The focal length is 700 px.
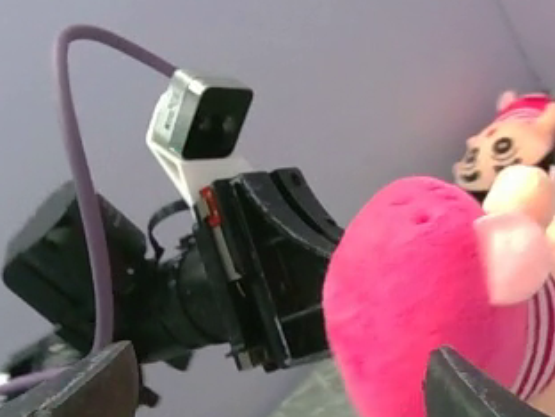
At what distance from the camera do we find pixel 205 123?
1.192ft

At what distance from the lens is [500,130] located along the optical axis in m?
0.812

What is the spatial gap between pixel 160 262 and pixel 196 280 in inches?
1.59

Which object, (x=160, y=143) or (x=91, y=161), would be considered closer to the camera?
(x=160, y=143)

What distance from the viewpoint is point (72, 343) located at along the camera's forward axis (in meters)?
0.397

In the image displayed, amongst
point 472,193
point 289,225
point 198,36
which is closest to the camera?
point 289,225

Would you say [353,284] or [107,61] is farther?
[107,61]

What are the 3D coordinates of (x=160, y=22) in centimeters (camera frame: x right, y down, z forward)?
(-12.0, -19.1, 75.0)

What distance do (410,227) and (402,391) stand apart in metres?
0.051

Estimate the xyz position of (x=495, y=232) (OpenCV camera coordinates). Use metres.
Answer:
(0.066, 0.007, 0.209)

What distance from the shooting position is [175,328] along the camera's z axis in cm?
38.8

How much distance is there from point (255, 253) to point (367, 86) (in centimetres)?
56.5

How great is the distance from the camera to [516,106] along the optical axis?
0.880 metres

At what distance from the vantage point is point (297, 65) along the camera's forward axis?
2.710 ft

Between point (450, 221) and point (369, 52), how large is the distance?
26.90 inches

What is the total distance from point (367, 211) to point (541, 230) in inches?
2.20

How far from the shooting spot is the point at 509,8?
0.934 meters

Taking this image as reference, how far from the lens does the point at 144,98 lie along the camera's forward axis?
0.753 meters

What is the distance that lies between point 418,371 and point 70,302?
0.770ft

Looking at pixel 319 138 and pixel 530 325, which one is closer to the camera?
pixel 530 325

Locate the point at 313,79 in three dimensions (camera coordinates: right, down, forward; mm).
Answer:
(43, -150, 837)

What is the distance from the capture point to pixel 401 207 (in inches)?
8.79

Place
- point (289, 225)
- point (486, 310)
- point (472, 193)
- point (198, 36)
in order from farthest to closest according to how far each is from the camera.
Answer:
point (472, 193) > point (198, 36) > point (289, 225) > point (486, 310)
